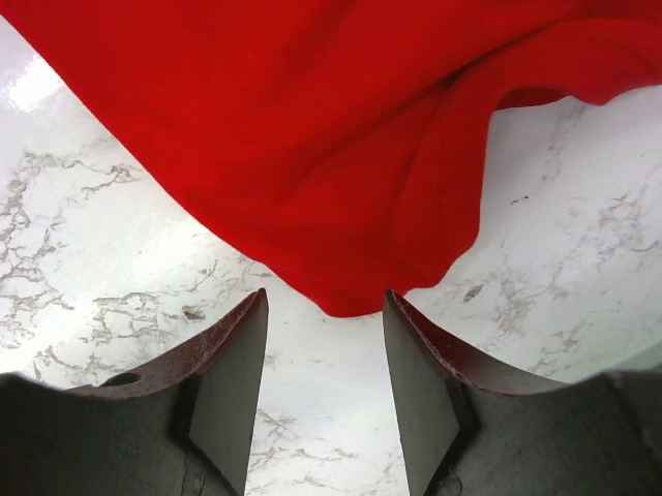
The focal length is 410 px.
end effector tip to the red cloth @ (316, 128) distance: 0.067 meters
